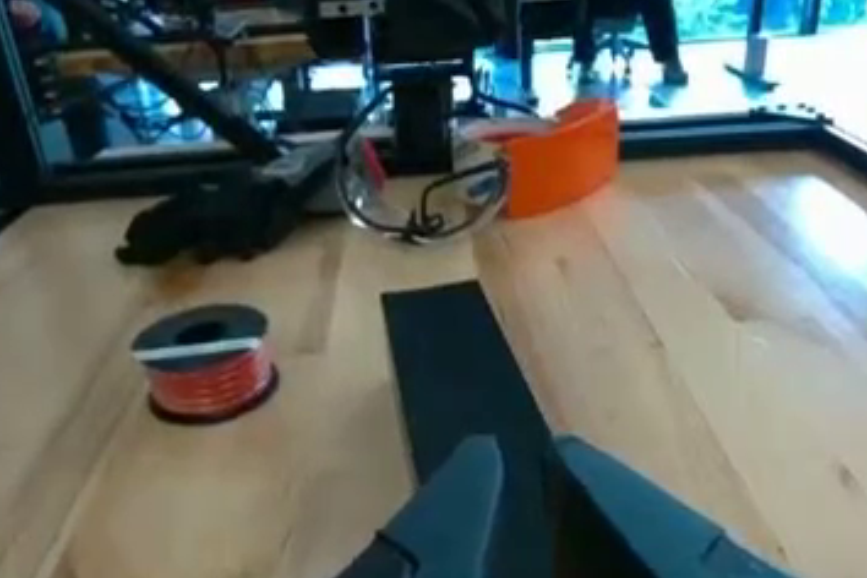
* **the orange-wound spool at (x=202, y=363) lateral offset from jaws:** Left: 14.2 cm
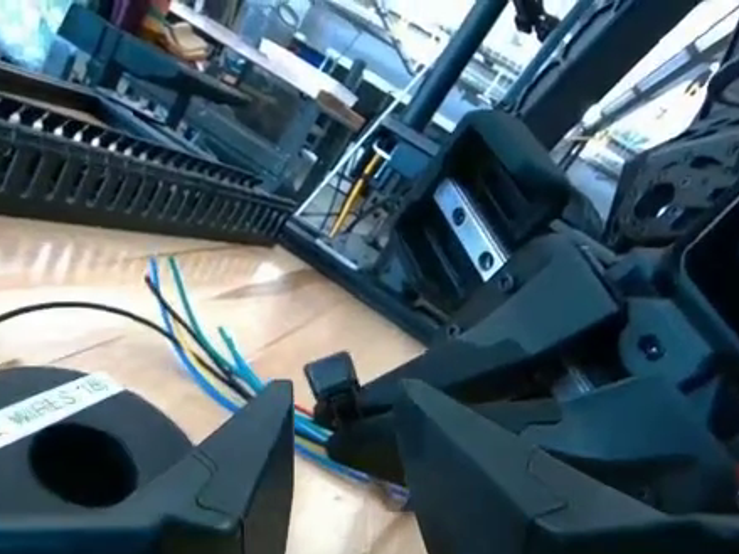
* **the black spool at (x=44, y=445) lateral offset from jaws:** Left: 7.1 cm
